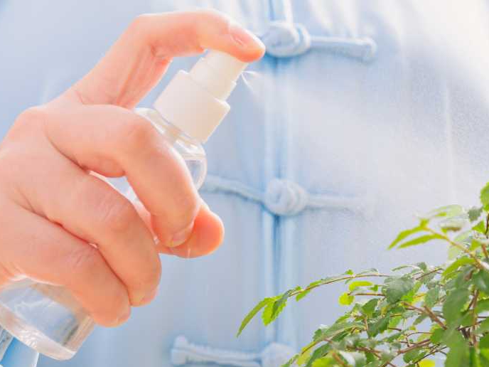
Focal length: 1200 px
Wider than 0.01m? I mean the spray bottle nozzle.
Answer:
Yes
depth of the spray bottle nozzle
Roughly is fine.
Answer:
0.49m
